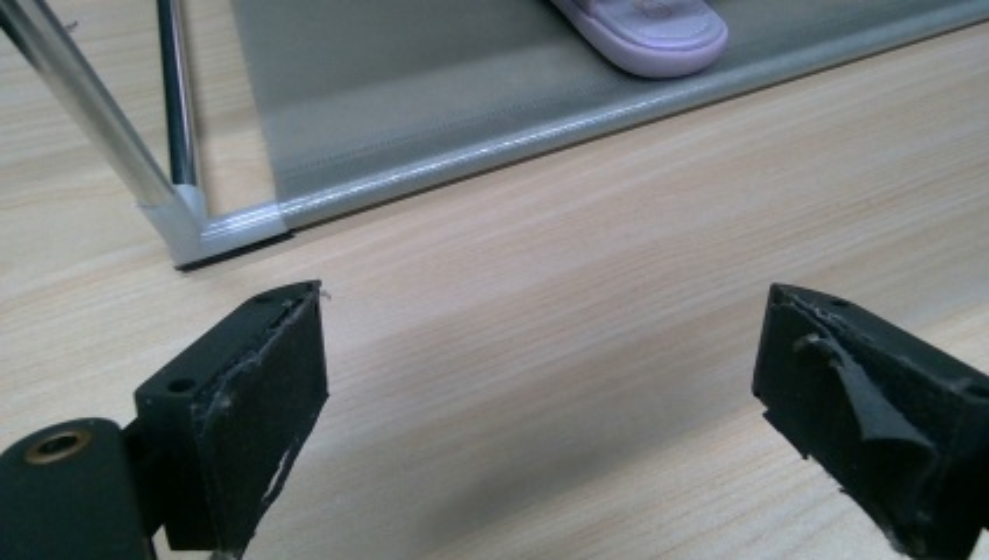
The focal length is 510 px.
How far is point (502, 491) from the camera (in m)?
0.128
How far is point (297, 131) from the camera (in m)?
0.196
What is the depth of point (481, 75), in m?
0.215
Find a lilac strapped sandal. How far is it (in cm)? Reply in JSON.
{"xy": [661, 38], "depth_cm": 19.9}
